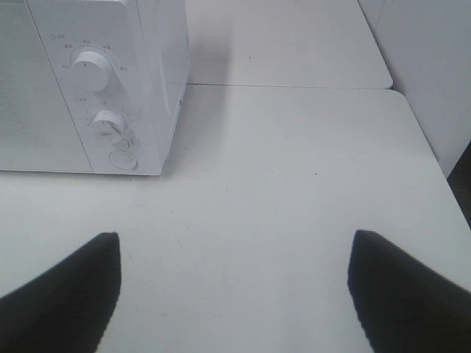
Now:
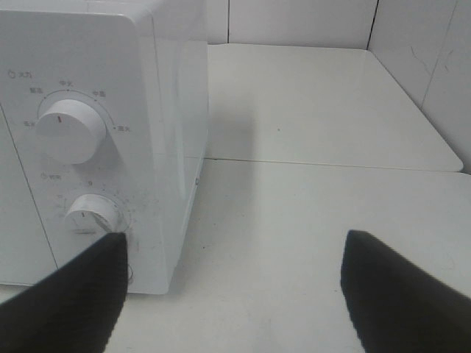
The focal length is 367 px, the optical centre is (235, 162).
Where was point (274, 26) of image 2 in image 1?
out of view
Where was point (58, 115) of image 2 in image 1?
[84, 62]
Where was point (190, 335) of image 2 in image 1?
[176, 199]
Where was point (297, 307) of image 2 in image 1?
[246, 182]
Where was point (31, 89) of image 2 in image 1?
[65, 45]
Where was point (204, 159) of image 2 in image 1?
[187, 84]
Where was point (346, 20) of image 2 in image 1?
out of view
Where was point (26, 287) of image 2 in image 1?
[68, 174]
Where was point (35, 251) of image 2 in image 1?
[73, 148]
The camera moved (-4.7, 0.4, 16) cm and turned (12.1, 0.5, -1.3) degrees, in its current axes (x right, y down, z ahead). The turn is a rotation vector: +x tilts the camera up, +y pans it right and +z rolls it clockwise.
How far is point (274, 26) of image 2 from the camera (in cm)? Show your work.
In image 1: out of view, so can't triangulate
Estimated depth: about 100.4 cm
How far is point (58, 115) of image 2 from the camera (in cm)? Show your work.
In image 1: (84, 62)
Lens distortion: small
With the camera's turn undone = (84, 62) rotated by (-12.1, -0.5, 1.3) degrees = (87, 138)
Shift in x = 87 - 58 = 29 px
Pixels from centre = 87 - 235 = -148 px
Depth = (focal length * move right - pixels from centre * move ahead) / shift = (367 * (-4.7) - (-148) * 16) / 29 = (-1724.9 - (-2368)) / 29 = 643.1 / 29 = 22.2 cm
